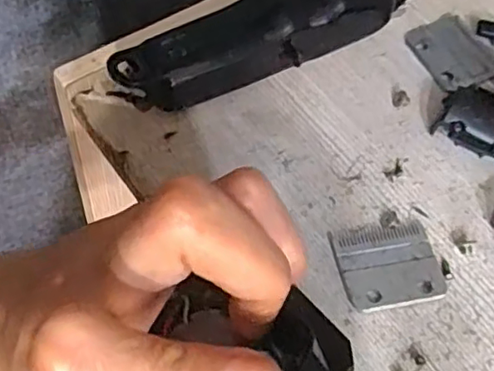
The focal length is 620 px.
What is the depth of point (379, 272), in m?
0.288
